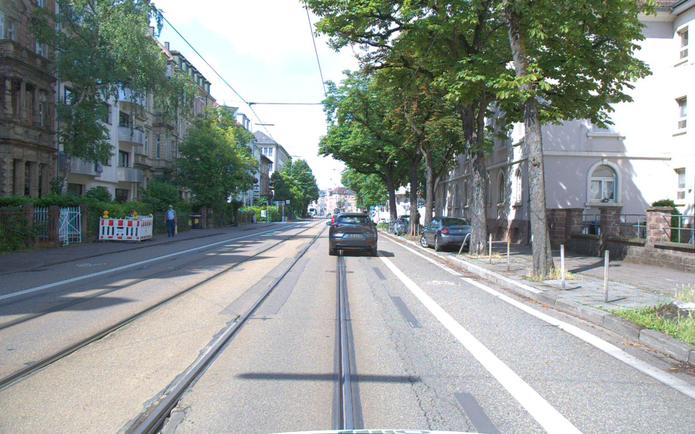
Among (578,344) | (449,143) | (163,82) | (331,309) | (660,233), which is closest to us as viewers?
(578,344)

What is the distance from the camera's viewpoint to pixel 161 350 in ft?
21.2

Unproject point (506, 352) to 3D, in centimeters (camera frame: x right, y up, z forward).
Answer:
(179, -154, 682)

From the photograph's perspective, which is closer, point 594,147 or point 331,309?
point 331,309

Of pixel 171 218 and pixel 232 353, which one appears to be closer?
pixel 232 353

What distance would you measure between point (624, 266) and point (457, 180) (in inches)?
1116

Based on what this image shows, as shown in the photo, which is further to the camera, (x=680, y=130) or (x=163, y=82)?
(x=163, y=82)

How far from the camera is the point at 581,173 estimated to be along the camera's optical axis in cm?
2594

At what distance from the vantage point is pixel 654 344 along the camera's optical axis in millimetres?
7281

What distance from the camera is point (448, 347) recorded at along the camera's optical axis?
6.96 metres

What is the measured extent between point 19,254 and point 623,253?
63.9ft

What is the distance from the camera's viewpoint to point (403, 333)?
766 centimetres

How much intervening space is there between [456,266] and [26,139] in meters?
21.7

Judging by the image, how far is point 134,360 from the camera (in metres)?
6.08

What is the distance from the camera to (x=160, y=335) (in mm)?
7312

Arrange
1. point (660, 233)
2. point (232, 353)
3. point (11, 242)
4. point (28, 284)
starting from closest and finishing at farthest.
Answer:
1. point (232, 353)
2. point (28, 284)
3. point (660, 233)
4. point (11, 242)

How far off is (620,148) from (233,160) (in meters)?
35.2

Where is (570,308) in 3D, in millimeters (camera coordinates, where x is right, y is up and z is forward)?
(3696, -1539, 9944)

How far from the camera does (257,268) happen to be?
16.2 meters

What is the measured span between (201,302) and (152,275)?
4808 millimetres

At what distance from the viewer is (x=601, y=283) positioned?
41.0 feet

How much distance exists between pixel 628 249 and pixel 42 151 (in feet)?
88.8

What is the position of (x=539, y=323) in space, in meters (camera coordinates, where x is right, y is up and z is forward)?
(2.83, -1.59, 8.87)
